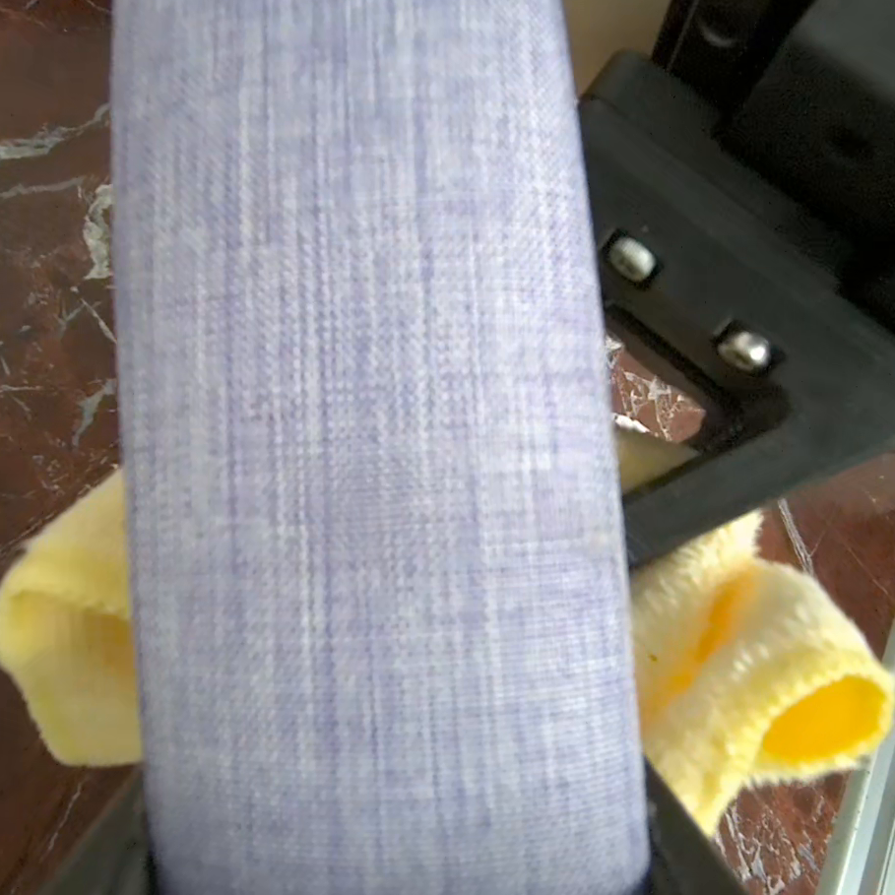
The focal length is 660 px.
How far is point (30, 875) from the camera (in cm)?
15.2
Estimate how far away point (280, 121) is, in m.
0.071
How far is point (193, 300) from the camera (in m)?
0.071
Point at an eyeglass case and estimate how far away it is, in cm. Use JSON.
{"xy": [376, 439], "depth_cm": 6.7}
